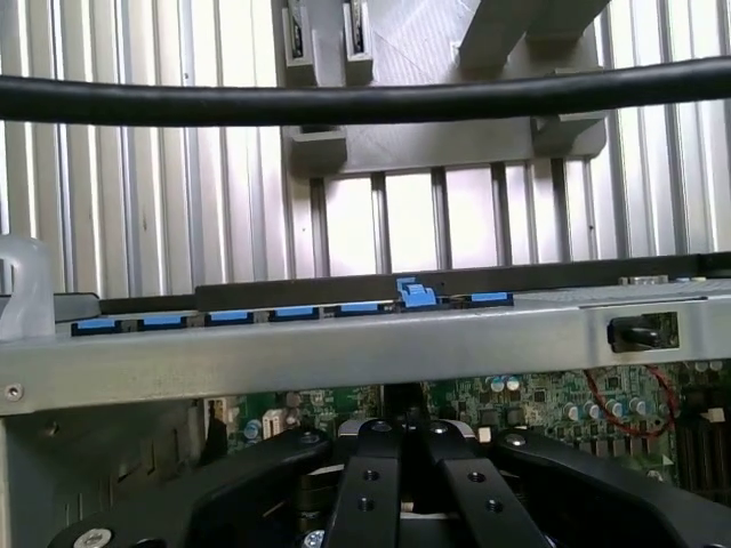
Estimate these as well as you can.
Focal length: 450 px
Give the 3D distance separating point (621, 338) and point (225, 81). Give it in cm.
About 27.2 cm, straight-line.
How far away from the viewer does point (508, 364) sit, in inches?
Depth: 4.6 in.
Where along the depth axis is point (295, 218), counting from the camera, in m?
It's roughly 0.288 m from the lens.
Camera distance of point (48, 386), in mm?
Approximately 114 mm.
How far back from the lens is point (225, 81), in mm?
288 mm from the camera.
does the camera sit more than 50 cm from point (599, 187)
no
